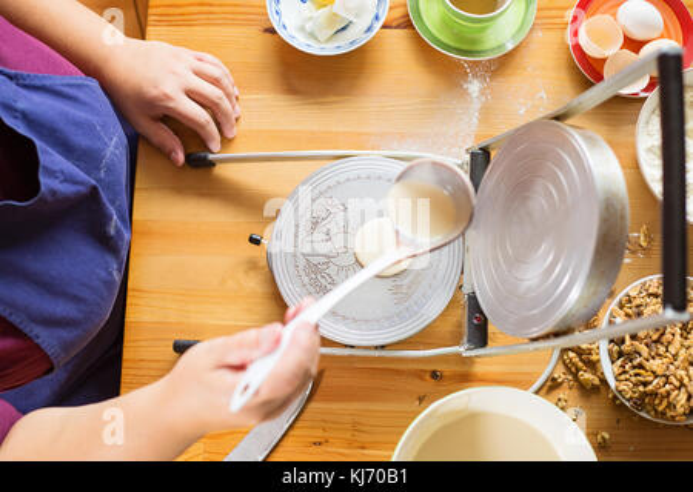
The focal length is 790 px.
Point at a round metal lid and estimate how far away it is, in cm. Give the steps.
Pixel: (535, 229)
Opposite edges: (518, 335), (550, 122)
Size in the image = √((550 − 518)² + (335 − 122)²) = 215 px
Actual size ≈ 17.6 cm
Distance from the camera = focal length × actual size / size in the image = 790 × 17.6 / 215 = 64.7 cm
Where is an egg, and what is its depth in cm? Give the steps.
Pixel: (601, 36)
Opposite edges: (578, 36), (622, 37)
Size in the image = √((622 − 578)² + (37 − 36)²) = 44 px
Actual size ≈ 4.6 cm
Distance from the camera = focal length × actual size / size in the image = 790 × 4.6 / 44 = 82.6 cm
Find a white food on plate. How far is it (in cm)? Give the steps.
Pixel: (378, 245)
Opposite edges: (367, 222), (393, 274)
Size in the image = √((393 − 367)² + (274 − 222)²) = 58 px
Actual size ≈ 5.8 cm
Distance from the camera = focal length × actual size / size in the image = 790 × 5.8 / 58 = 79.0 cm
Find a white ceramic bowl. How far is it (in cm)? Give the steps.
Pixel: (502, 406)
Opposite edges: (418, 417), (576, 425)
Size in the image = √((576 − 418)² + (425 − 417)²) = 158 px
Actual size ≈ 13.8 cm
Distance from the camera = focal length × actual size / size in the image = 790 × 13.8 / 158 = 69.0 cm
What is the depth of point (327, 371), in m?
0.801
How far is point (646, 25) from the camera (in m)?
0.818
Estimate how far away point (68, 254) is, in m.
0.763
